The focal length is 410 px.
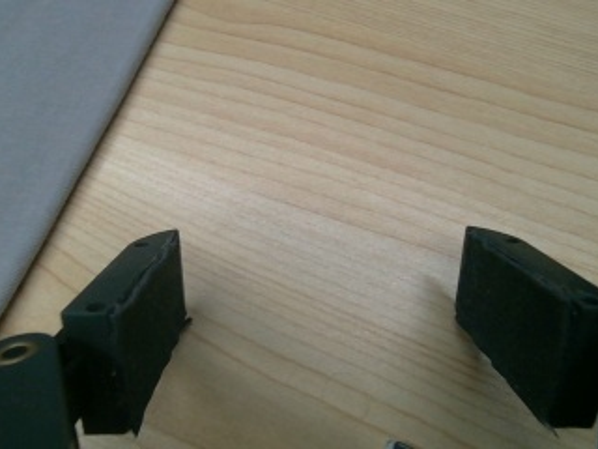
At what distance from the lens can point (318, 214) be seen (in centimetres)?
13.4

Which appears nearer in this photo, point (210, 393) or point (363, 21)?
point (210, 393)

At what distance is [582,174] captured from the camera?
14.0 centimetres

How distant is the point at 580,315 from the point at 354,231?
0.074m

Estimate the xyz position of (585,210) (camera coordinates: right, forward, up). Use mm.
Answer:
(93, 134, 5)

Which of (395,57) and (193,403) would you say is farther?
(395,57)

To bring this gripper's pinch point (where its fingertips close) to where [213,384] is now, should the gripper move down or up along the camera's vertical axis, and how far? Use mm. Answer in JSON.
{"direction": "down", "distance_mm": 39}

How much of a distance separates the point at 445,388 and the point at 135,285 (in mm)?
88

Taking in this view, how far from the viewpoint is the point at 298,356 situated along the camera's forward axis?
0.117 meters

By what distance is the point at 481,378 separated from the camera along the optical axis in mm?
114

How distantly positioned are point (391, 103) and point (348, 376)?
97mm

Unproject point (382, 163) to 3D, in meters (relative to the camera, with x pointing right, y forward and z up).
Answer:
(0.029, 0.142, 0.021)

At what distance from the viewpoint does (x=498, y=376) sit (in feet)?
0.375

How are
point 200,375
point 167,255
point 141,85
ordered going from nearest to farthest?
1. point 167,255
2. point 200,375
3. point 141,85

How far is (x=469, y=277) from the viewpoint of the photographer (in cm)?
9.2

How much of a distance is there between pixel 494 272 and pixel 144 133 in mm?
124

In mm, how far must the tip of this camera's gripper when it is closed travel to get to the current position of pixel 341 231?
22

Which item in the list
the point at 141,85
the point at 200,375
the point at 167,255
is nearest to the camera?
the point at 167,255

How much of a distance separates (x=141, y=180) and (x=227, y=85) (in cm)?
4.9

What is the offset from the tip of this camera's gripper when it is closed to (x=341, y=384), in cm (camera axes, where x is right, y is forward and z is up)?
(0.6, 0.1, -3.8)

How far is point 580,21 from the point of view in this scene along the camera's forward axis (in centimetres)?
17.3

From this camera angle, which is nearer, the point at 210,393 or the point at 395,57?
the point at 210,393

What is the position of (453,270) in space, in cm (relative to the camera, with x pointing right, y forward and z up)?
(4.8, 12.7, -1.4)

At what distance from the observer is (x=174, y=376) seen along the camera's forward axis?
0.116 meters

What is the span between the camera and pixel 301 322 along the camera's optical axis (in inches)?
4.76

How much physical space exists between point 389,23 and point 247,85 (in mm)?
66

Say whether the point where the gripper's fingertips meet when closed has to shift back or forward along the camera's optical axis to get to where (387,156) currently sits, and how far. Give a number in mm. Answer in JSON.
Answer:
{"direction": "forward", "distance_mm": 30}
